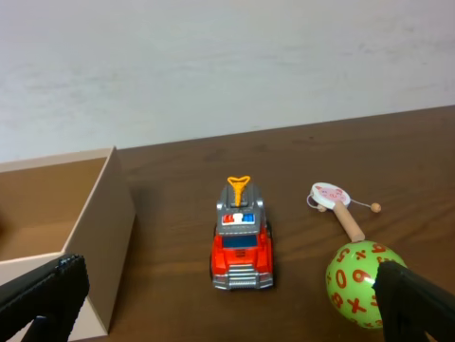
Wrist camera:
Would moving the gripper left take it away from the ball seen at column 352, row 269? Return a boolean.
True
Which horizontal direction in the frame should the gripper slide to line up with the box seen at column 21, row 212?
Left
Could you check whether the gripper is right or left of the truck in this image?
Left
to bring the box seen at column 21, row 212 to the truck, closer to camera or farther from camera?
Closer
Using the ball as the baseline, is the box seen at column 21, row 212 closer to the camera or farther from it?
Farther
